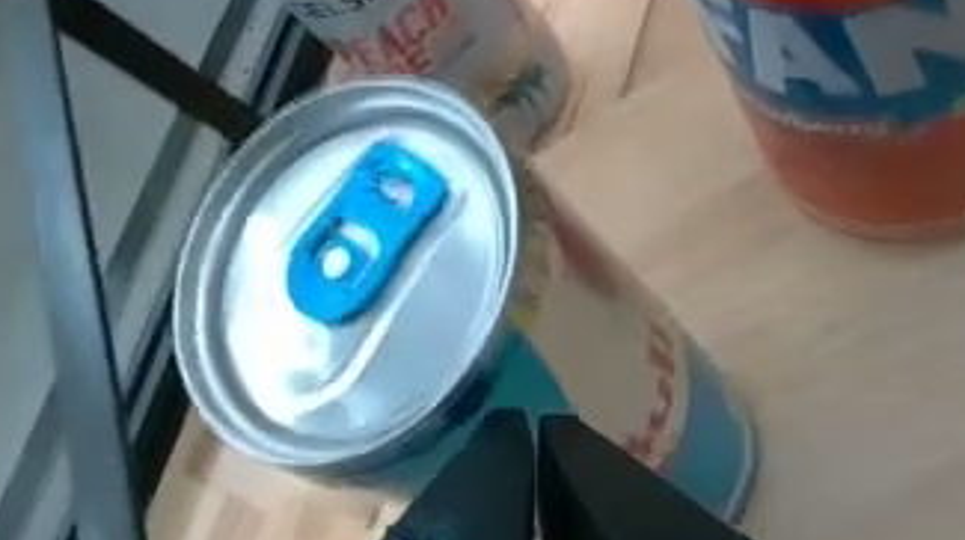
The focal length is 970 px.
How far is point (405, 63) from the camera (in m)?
0.280
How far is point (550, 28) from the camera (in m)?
0.328
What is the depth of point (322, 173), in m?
0.127
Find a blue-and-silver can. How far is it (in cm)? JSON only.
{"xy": [408, 301], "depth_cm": 11.3}
